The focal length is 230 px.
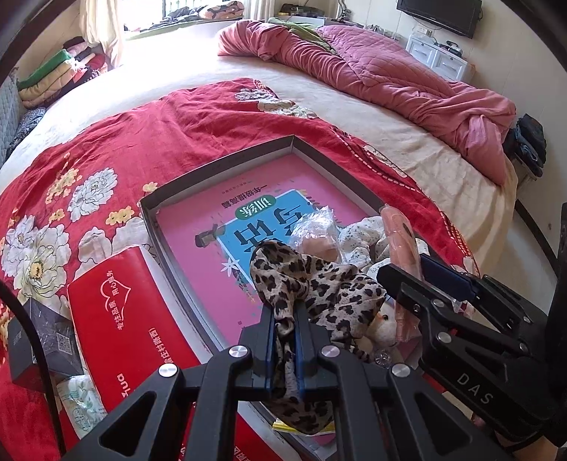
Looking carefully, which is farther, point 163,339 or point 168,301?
point 168,301

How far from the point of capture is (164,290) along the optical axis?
123mm

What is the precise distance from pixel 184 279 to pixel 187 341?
0.102 meters

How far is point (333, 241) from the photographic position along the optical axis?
175mm

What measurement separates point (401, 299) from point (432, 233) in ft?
0.645

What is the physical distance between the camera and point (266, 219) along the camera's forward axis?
0.247 metres

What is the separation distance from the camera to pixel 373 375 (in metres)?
0.064

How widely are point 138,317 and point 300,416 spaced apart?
9.8 cm

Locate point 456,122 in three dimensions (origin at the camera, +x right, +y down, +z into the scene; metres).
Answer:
(0.462, -0.305, 0.434)

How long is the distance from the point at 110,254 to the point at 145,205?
0.068m

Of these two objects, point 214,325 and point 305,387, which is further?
point 214,325

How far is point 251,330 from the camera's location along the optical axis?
0.298ft

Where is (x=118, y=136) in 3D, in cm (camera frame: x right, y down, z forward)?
(-34.3, -20.5, 35.7)

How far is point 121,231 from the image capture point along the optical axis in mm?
220

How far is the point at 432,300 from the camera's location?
0.097 metres

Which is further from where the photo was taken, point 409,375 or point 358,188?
point 358,188

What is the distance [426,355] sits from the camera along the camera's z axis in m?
0.072

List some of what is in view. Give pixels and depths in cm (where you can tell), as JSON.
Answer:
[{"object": "pink book", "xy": [251, 210], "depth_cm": 25.3}, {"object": "small packet", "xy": [83, 397]}, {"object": "red flowered blanket", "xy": [175, 128], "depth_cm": 35.4}, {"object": "dark carton", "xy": [45, 337]}, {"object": "tray", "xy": [220, 162], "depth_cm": 26.3}, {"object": "leopard scarf", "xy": [317, 285], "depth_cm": 12.8}]
